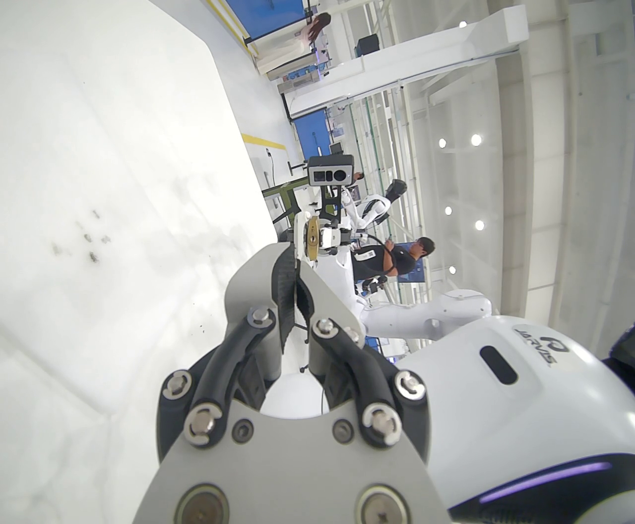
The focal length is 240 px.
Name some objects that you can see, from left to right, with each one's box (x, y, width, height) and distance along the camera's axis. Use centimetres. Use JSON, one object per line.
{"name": "blue display screen", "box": [227, 0, 78, 39], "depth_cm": 298.4}
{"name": "blue display screen", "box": [293, 110, 37, 49], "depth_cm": 509.9}

